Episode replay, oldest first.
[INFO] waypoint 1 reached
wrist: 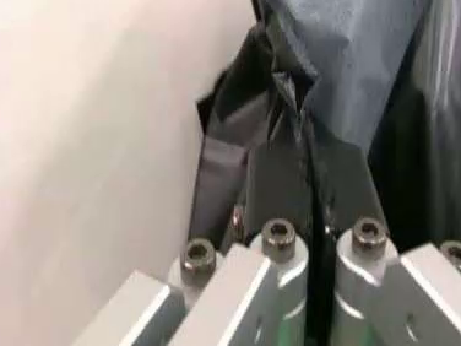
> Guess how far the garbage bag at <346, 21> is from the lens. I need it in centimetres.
12.6 centimetres
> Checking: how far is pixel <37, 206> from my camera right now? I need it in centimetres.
26.0 centimetres
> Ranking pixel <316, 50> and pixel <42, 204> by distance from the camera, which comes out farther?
pixel <42, 204>
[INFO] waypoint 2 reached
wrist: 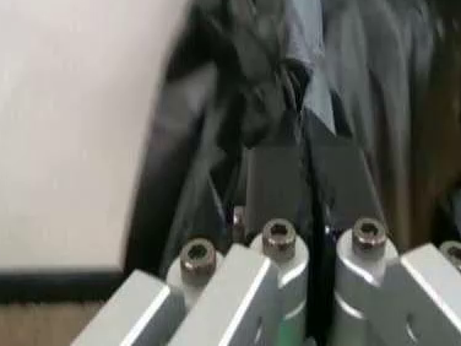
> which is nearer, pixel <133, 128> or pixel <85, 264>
pixel <133, 128>
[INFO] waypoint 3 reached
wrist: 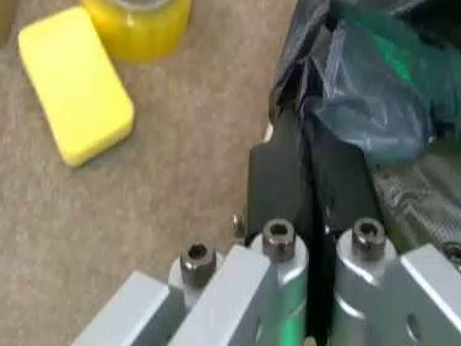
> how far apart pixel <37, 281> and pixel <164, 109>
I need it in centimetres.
16.4 centimetres
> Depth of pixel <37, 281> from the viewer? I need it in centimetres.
34.4 centimetres
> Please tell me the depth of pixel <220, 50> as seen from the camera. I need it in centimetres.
45.8 centimetres
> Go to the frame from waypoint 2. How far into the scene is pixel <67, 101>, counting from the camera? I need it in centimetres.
44.4 centimetres
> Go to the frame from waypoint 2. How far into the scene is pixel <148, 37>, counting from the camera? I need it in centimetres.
42.0 centimetres
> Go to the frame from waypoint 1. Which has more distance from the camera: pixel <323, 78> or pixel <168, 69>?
pixel <168, 69>
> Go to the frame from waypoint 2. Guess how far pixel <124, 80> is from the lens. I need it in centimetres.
44.4 centimetres
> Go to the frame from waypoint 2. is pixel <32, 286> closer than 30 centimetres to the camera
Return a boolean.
false
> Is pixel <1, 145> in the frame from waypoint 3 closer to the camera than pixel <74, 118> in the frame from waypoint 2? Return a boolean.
true
